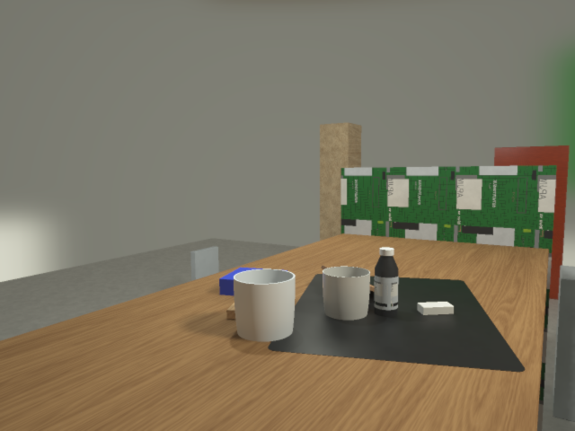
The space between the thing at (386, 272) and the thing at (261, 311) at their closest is 192 millimeters.
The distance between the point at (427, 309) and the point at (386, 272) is 122 millimeters.
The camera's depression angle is 6 deg.
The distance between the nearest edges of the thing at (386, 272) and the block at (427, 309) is 49 millimeters.
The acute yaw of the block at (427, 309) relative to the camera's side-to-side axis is 6 deg.
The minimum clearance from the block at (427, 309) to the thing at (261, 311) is 287 millimeters.
